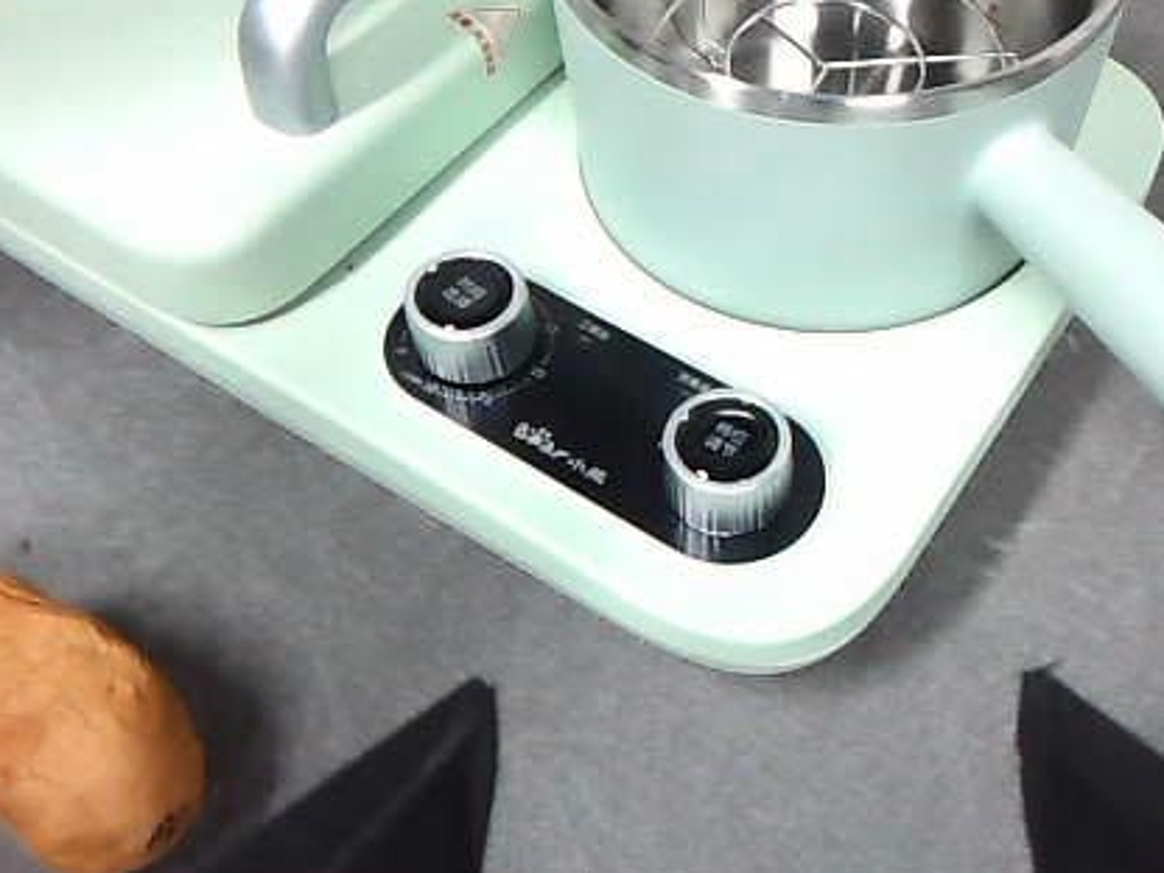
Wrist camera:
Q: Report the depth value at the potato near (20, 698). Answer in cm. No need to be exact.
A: 31 cm
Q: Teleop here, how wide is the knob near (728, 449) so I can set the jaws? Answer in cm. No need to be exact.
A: 3 cm
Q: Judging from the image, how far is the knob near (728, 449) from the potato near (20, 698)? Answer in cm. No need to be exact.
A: 18 cm
